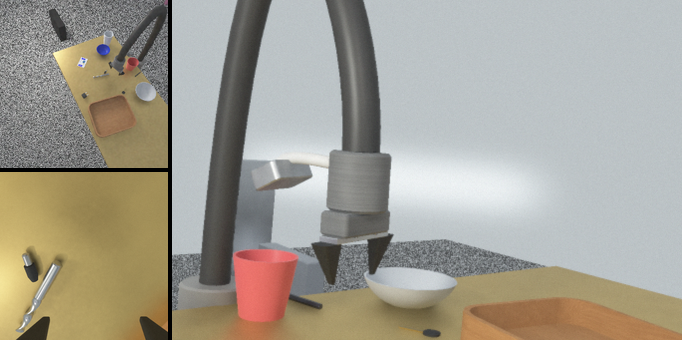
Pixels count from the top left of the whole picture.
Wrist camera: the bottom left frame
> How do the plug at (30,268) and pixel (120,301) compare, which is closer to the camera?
plug at (30,268)
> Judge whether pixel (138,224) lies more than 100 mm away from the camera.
yes
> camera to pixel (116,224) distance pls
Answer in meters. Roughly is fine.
0.18
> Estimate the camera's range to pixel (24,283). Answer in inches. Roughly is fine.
8
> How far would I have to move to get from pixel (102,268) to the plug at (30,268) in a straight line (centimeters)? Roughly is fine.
8
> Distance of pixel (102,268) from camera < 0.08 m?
no
